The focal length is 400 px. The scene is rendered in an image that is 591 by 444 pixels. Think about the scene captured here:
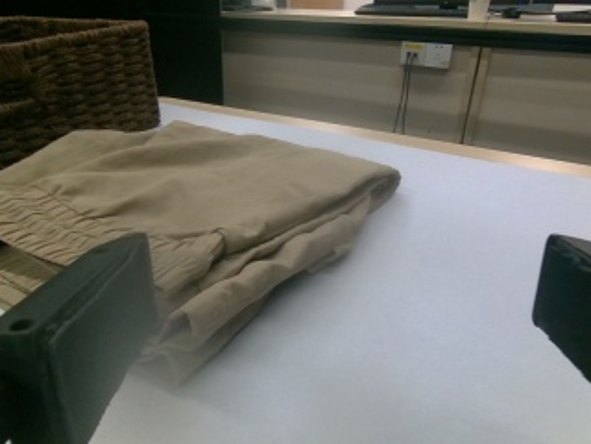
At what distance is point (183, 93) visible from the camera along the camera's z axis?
59.79 inches

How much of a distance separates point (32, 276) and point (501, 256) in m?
0.289

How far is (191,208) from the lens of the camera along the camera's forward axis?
28.0cm

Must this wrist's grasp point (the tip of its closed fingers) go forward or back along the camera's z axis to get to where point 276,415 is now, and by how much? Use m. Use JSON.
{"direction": "forward", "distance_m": 0.055}

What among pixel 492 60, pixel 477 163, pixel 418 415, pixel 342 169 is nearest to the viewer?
pixel 418 415

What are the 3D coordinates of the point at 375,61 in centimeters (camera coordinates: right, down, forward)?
(29.8, -59.1, 147.2)

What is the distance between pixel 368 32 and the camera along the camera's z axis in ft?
3.768

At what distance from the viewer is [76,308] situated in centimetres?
6.2

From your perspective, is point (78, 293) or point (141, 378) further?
point (141, 378)

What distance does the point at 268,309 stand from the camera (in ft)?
0.732

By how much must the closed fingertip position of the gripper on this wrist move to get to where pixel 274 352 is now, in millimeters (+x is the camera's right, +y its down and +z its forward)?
(-22, 57, 85)

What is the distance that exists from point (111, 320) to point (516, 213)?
31.8 cm

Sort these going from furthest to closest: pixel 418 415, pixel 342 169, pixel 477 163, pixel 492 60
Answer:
1. pixel 492 60
2. pixel 477 163
3. pixel 342 169
4. pixel 418 415

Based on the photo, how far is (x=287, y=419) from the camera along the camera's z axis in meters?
0.166

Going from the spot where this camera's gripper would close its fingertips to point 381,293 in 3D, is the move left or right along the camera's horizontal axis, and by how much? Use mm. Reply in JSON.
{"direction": "right", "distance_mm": 39}

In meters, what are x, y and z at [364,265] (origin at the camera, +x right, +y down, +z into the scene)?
(0.045, 0.028, 0.257)

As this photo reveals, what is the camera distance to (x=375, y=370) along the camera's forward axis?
186mm

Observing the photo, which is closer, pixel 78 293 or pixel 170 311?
pixel 78 293

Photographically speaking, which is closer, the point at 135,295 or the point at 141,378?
the point at 135,295

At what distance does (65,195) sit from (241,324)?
0.169 metres

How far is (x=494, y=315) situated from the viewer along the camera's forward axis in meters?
0.214

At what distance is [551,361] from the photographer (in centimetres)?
18.5

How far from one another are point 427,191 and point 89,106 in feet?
1.184

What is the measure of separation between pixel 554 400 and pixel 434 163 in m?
0.275

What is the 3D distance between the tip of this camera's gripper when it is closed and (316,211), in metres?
0.149

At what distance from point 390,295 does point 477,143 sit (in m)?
1.425

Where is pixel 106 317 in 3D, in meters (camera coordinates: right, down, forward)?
(-0.032, 0.016, 0.069)
